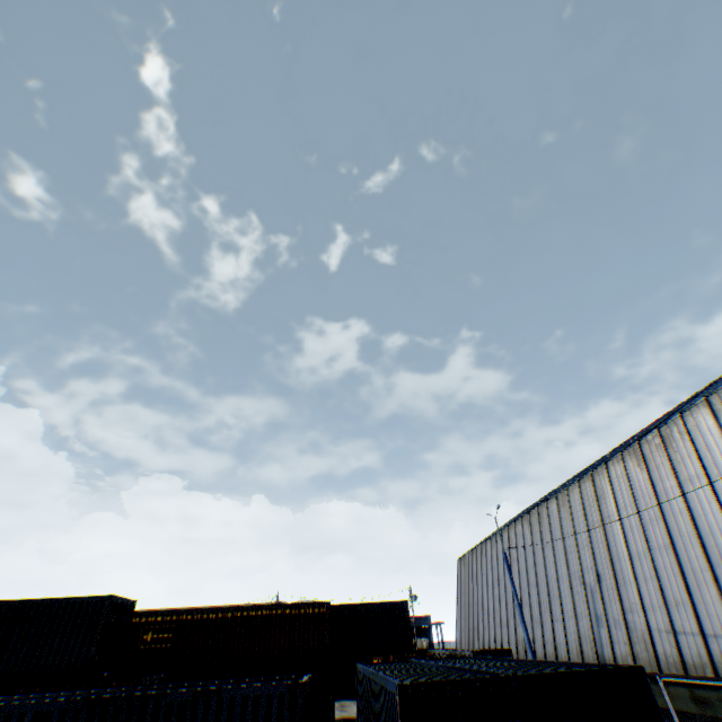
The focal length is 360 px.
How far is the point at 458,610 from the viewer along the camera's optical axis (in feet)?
136

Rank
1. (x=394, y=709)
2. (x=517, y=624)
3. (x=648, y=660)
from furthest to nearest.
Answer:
(x=517, y=624), (x=648, y=660), (x=394, y=709)

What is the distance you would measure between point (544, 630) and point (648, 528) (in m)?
12.3

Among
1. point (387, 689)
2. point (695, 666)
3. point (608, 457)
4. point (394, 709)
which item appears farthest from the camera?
point (608, 457)

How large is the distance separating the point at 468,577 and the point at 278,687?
124 ft

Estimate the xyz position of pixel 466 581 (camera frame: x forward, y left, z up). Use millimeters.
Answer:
(40812, -11925, -24934)

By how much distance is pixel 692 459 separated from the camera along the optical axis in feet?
52.5

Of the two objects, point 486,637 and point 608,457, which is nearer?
point 608,457

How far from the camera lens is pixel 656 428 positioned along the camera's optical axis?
63.9 feet

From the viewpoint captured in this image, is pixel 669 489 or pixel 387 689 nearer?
pixel 387 689

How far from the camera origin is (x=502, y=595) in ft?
103

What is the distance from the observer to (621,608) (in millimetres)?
18234

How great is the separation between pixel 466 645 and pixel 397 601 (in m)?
18.7

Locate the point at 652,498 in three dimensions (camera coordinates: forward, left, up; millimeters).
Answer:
(17703, -14301, -6722)

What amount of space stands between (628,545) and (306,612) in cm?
1891

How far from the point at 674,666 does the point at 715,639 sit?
8.68 feet

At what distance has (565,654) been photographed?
21.9 metres

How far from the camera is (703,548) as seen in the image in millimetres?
14742

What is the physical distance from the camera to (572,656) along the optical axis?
2125cm

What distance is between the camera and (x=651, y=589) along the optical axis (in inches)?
661

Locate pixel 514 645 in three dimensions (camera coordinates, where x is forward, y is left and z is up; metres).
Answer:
(27.86, -11.88, -21.98)

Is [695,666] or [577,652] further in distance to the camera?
[577,652]

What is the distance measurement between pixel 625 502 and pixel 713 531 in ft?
16.4
